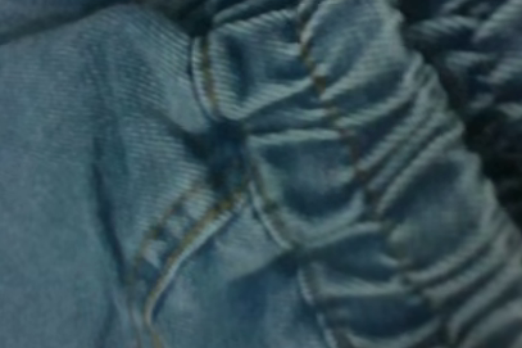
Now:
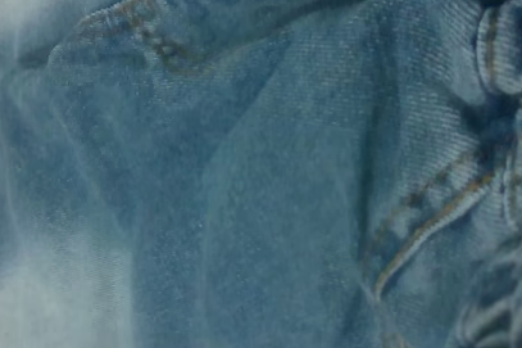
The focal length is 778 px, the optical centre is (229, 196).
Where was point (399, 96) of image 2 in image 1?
[122, 123]
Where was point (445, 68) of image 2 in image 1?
[160, 97]
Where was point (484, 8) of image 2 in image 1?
[192, 37]
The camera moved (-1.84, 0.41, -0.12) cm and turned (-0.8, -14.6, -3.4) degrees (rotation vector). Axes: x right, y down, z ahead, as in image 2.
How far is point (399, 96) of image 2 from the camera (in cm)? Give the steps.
In image 1: (122, 123)
Lens distortion: small
Without the rotation = (122, 123) rotated by (0.8, 14.6, 3.4) degrees = (326, 112)
Parallax in x = 326 − 399 = -73 px
Pixels from centre = 326 − 229 = 97 px
Depth = (focal length × move right − pixels from centre × move ahead) ÷ parallax = (778 × (-1.84) − 97 × (-0.12)) ÷ (-73) = (-1431.52 − (-11.64)) ÷ (-73) = -1419.88 ÷ (-73) = 19.5 cm
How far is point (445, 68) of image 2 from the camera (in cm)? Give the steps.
In image 1: (160, 97)
Lens distortion: small
Without the rotation = (160, 97) rotated by (0.8, 14.6, 3.4) degrees = (366, 87)
Parallax in x = 366 − 445 = -79 px
Pixels from centre = 366 − 229 = 137 px
Depth = (focal length × move right − pixels from centre × move ahead) ÷ parallax = (778 × (-1.84) − 137 × (-0.12)) ÷ (-79) = (-1431.52 − (-16.44)) ÷ (-79) = -1415.08 ÷ (-79) = 17.9 cm
